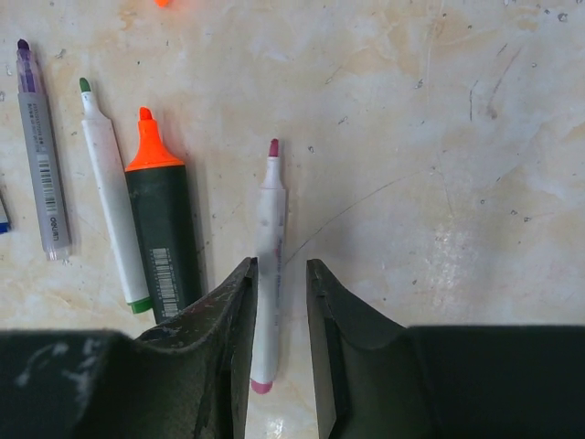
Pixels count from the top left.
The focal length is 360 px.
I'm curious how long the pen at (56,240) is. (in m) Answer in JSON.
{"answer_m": 0.106}
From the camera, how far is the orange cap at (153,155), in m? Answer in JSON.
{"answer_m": 0.153}
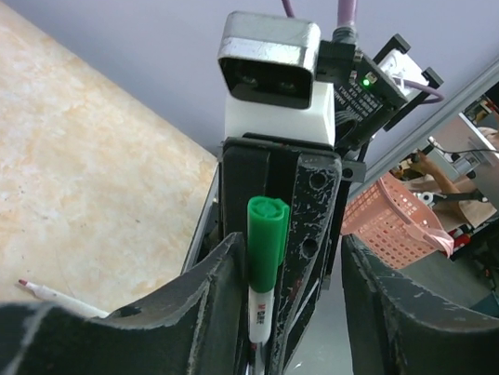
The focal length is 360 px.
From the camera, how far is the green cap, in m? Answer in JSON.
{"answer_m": 0.113}
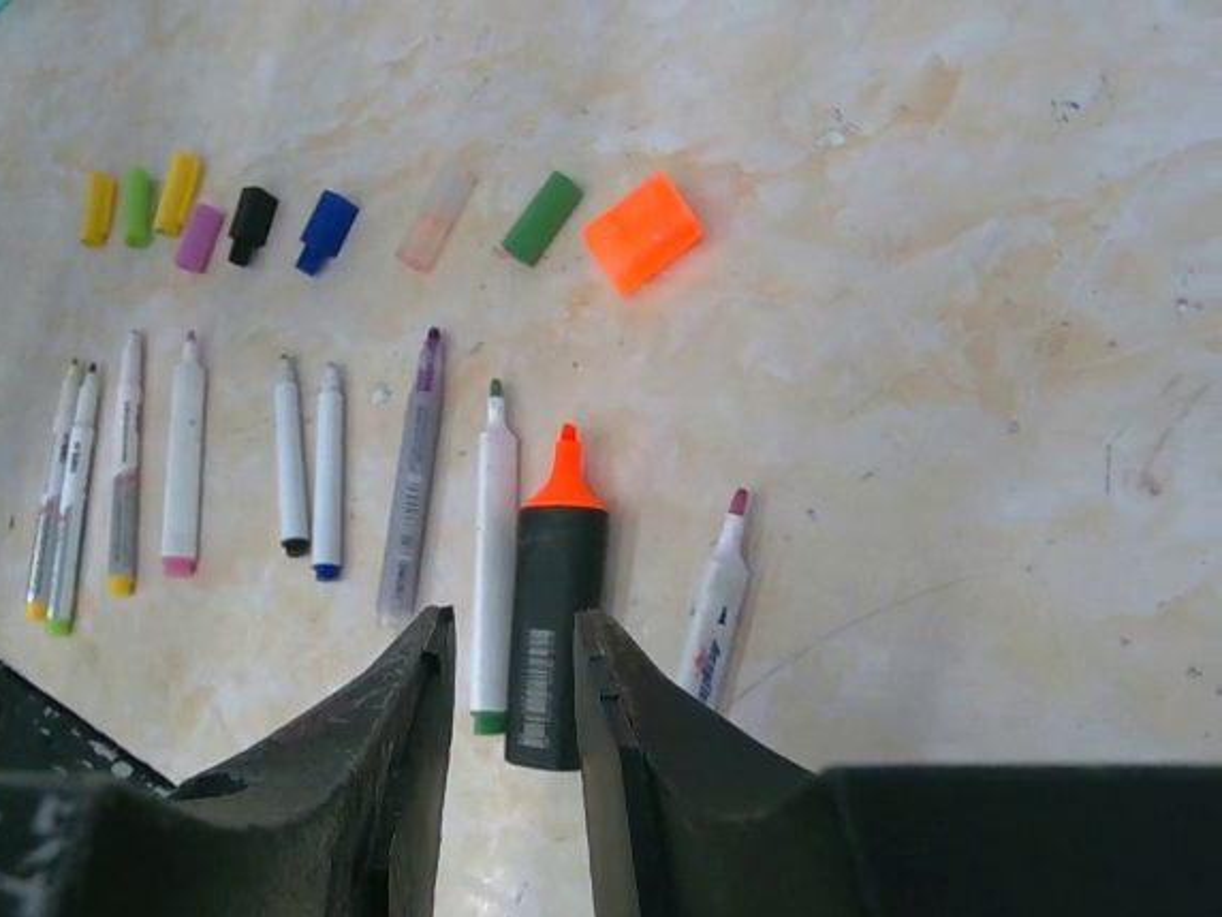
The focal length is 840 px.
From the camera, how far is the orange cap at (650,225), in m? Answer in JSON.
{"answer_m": 0.249}
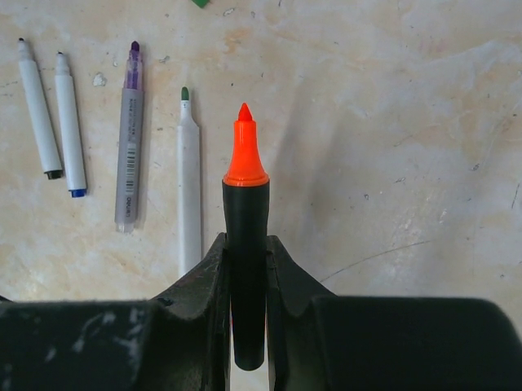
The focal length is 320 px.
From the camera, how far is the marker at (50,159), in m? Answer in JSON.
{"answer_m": 0.191}
